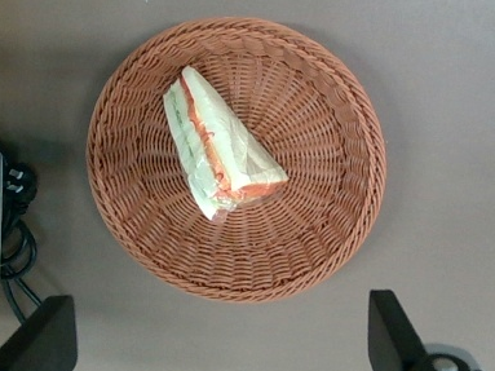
1. Which side of the gripper, from the camera's view, would an incorrect description put the sandwich at (219,142) on, left or right?
right
2. Is the basket at (330,199) closer to the image's right edge than to its left edge?
yes
3. Say someone nudges the basket at (330,199) straight away from the middle of the picture. Would it slide left or right?
right
